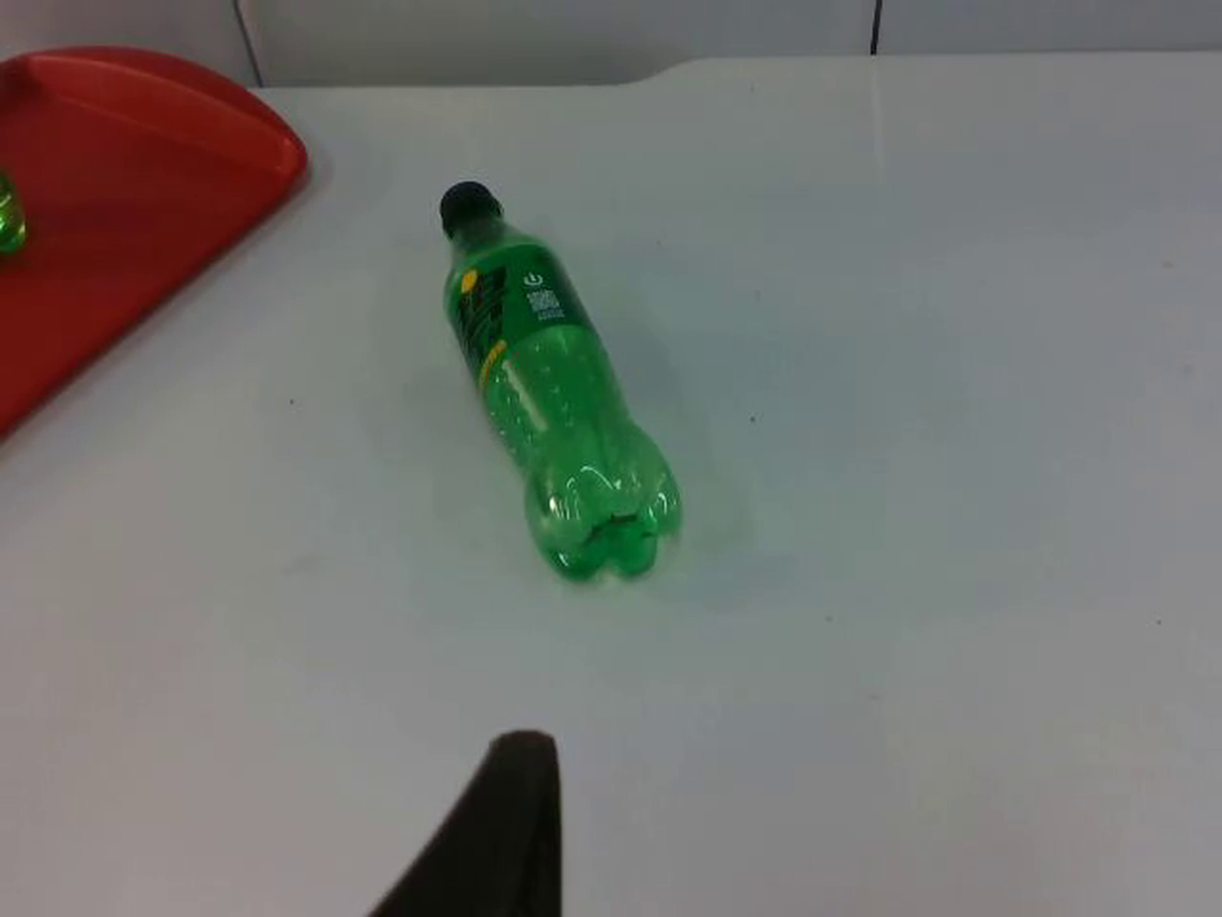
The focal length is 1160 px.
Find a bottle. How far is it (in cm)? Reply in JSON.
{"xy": [600, 482], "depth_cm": 44.9}
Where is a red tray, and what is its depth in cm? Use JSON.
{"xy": [142, 161], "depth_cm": 68.0}
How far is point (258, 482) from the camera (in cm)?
51.9
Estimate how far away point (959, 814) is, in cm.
39.9
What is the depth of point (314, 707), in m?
0.443
